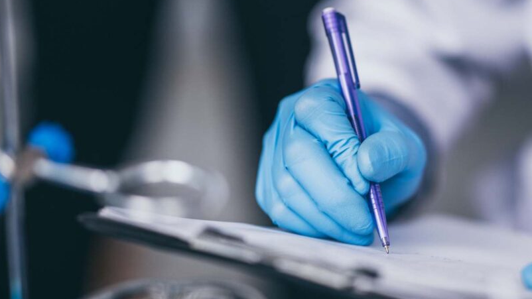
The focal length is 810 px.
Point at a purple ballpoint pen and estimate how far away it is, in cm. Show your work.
Position in the image: (351, 102)
Edges: (330, 7), (388, 251)
Apparent span = √((388 − 330)² + (251 − 7)²) = 251 px
True span ≈ 14.7 cm
Distance = focal length × true span ÷ apparent span = 810 × 14.7 ÷ 251 = 47.4 cm
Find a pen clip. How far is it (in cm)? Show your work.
Position in the image: (349, 50)
Edges: (340, 14), (357, 88)
Apparent span = √((357 − 340)² + (88 − 14)²) = 76 px
True span ≈ 4.5 cm
Distance = focal length × true span ÷ apparent span = 810 × 4.5 ÷ 76 = 48.0 cm
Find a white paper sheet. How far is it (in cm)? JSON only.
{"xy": [411, 255], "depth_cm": 43.5}
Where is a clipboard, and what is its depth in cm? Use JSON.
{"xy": [339, 275], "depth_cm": 37.2}
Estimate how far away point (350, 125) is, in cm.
50.3
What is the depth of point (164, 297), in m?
0.559
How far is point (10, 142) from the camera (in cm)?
49.4
